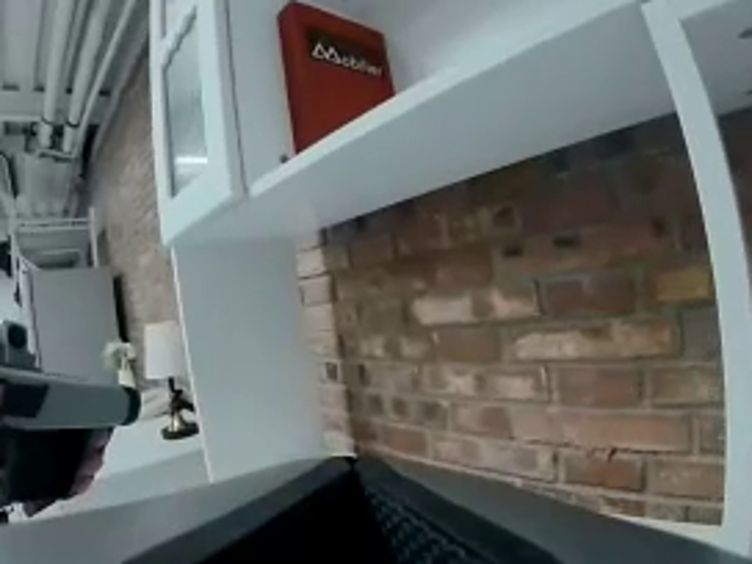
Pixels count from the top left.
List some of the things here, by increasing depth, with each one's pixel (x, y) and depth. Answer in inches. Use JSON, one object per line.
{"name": "red box", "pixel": [335, 67], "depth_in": 20.6}
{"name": "white table lamp", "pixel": [164, 346], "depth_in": 49.6}

